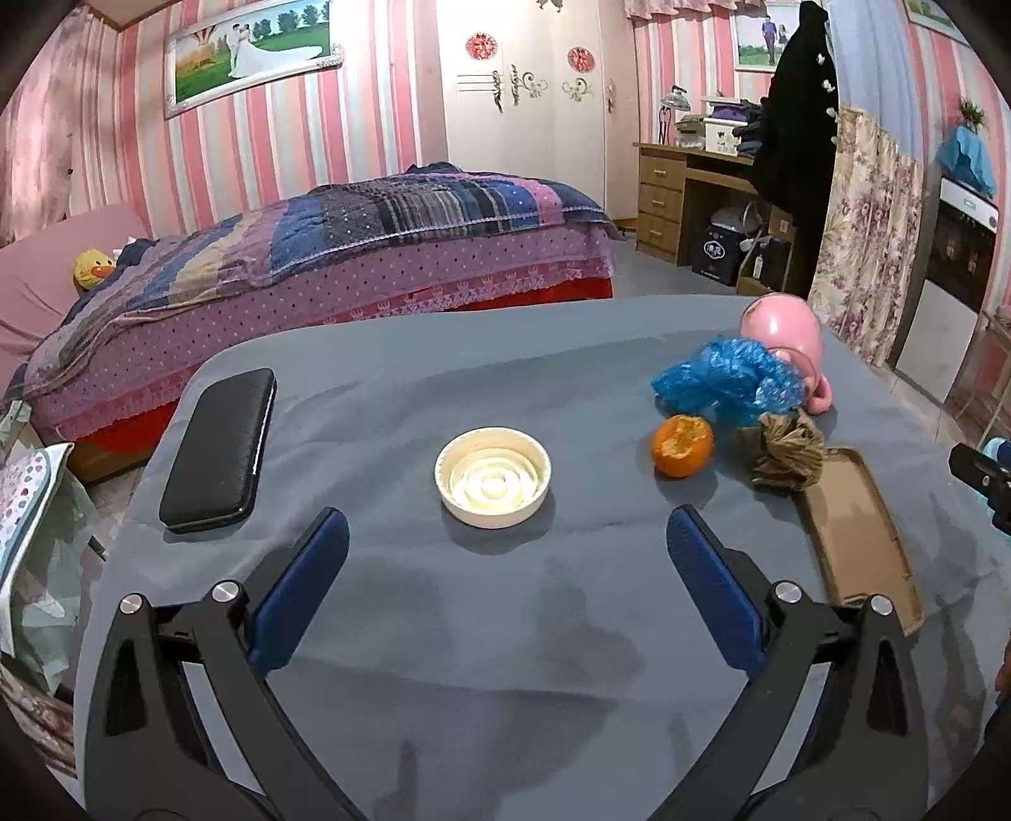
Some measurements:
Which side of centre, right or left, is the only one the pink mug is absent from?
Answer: left
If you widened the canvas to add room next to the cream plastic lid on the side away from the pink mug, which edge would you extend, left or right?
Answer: left
